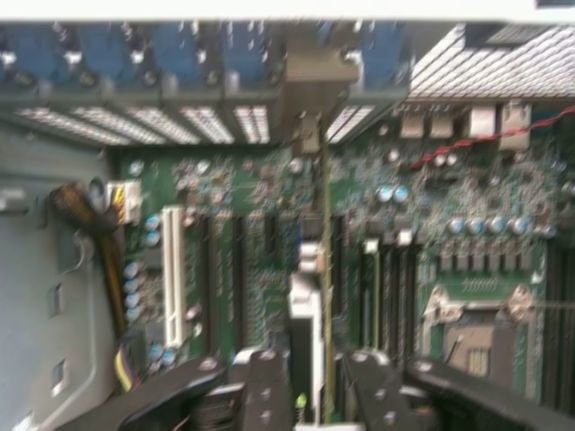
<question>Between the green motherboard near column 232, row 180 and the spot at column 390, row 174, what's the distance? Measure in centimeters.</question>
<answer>10.0</answer>
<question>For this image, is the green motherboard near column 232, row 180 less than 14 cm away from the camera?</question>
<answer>Nope</answer>
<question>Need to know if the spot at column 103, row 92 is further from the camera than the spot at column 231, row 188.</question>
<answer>Nope</answer>
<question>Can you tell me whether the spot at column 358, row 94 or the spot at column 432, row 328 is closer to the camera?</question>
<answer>spot at column 358, row 94</answer>
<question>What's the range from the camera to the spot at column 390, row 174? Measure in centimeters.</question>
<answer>22.9</answer>
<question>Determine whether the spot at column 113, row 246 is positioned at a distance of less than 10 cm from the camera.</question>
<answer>Nope</answer>
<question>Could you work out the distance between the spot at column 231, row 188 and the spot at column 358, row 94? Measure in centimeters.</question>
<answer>12.5</answer>
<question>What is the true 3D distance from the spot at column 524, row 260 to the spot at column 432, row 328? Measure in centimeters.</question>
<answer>7.2</answer>
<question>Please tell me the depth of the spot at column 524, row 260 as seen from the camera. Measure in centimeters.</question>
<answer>22.7</answer>
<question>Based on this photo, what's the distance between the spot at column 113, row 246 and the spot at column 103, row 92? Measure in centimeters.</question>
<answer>11.6</answer>
